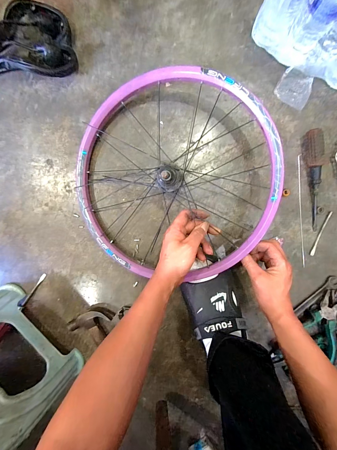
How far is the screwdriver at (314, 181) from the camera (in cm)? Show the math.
Edge pixels: (313, 129), (313, 231)
True size parallel to the image plane ≈ 21.8 cm
Size in pixels = 231 − 129 = 102 px
Focal length ≈ 210 px
Distance from the camera = focal length × true size ÷ size in pixels = 210 × 21.8 ÷ 102 = 44.9 cm
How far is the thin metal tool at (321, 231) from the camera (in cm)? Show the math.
Edge pixels: (330, 211), (310, 256)
True size parallel to the image plane ≈ 11.0 cm
Size in pixels = √((330 − 310)² + (256 − 211)²) = 49 px
Distance from the camera = focal length × true size ÷ size in pixels = 210 × 11.0 ÷ 49 = 47.1 cm
